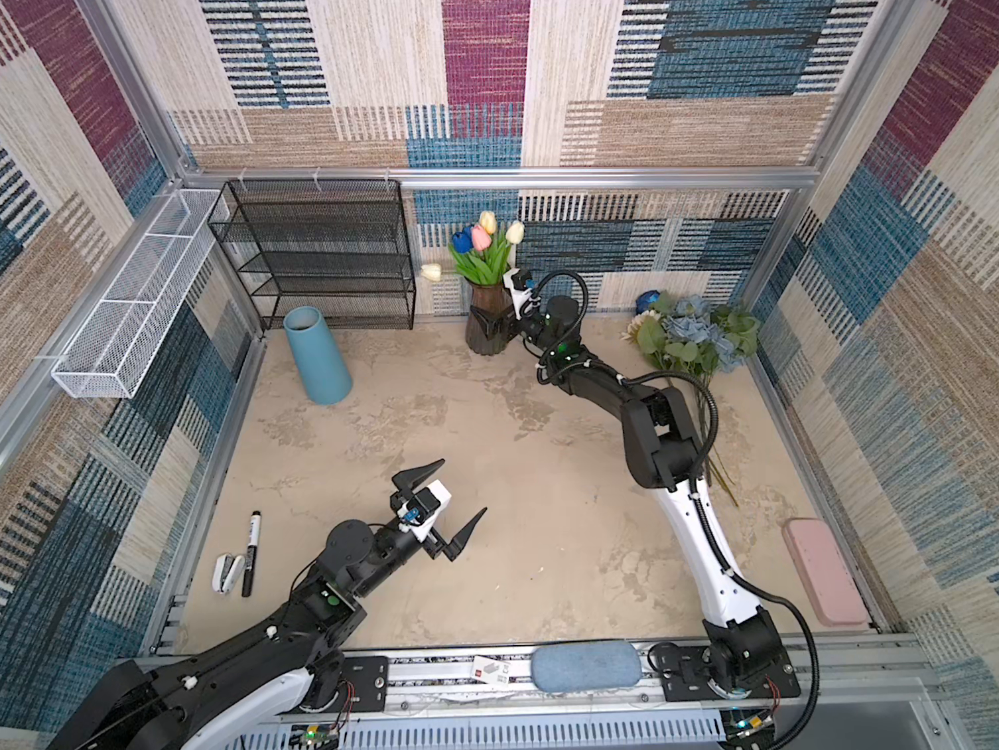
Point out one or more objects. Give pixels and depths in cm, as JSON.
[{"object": "blue tulip", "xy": [461, 247], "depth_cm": 95.8}, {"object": "pink tulip", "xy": [482, 268], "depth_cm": 99.4}, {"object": "blue-grey sponge pad", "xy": [564, 665], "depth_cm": 73.5}, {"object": "black wire shelf rack", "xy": [339, 250], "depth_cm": 112.1}, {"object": "white wire mesh basket", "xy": [112, 352], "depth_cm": 71.6}, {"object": "teal ceramic vase", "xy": [326, 378], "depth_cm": 105.0}]
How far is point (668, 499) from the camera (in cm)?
70.0
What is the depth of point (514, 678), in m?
0.762
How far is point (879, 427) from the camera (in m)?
0.851
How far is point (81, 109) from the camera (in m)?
0.731
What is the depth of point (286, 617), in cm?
58.5
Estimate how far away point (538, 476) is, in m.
0.989
